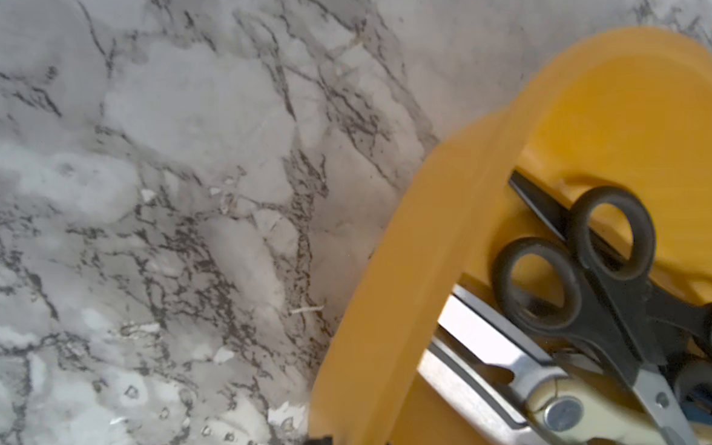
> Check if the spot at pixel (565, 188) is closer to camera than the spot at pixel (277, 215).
no
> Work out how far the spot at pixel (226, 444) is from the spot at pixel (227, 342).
around 3.2 centimetres
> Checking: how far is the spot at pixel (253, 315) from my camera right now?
around 13.2 centimetres
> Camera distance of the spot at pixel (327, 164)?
around 13.9 centimetres
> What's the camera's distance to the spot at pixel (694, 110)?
around 12.5 centimetres
